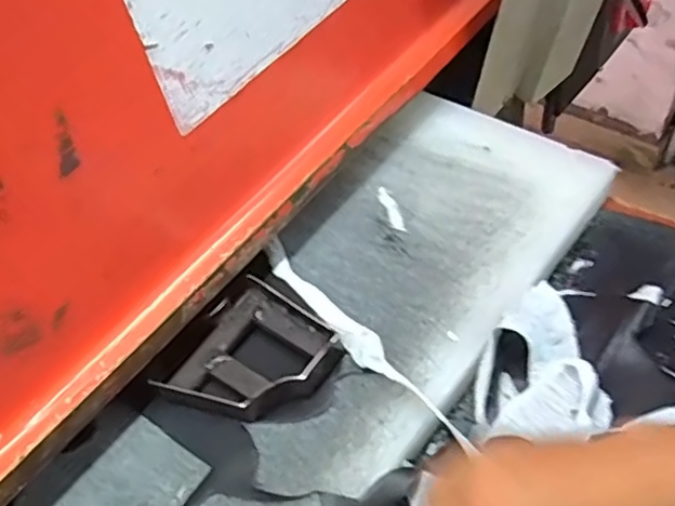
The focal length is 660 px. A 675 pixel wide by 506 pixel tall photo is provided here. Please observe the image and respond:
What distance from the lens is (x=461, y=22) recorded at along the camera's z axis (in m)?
0.656

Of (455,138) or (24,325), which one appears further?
(455,138)

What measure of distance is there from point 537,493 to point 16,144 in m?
0.322

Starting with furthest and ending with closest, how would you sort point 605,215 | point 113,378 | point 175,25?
point 605,215 → point 113,378 → point 175,25

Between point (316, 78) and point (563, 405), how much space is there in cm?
40.1

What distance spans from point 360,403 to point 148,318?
0.558 feet

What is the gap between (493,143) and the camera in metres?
0.651

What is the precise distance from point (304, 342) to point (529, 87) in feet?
1.455

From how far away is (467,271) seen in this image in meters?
0.564

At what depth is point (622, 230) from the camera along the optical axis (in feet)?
1.978

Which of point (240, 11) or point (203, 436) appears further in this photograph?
point (203, 436)

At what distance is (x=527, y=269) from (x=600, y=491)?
269 mm

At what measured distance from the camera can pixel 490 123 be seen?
665 millimetres

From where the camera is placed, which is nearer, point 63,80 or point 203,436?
point 63,80

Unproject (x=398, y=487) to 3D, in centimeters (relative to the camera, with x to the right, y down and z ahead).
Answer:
(4.3, 16.4, 46.2)

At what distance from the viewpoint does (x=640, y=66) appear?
1.830 metres

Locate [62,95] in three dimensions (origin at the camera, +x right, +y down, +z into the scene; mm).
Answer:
(-153, -87, 365)

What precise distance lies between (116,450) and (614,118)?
1863mm

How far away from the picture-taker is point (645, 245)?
58.7 centimetres

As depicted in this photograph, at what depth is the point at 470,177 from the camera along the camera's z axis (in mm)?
630

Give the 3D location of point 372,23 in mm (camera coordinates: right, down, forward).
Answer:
(35, -229, 656)

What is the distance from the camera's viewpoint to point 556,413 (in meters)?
0.493

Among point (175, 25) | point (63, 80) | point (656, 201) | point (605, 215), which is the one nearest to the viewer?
point (63, 80)
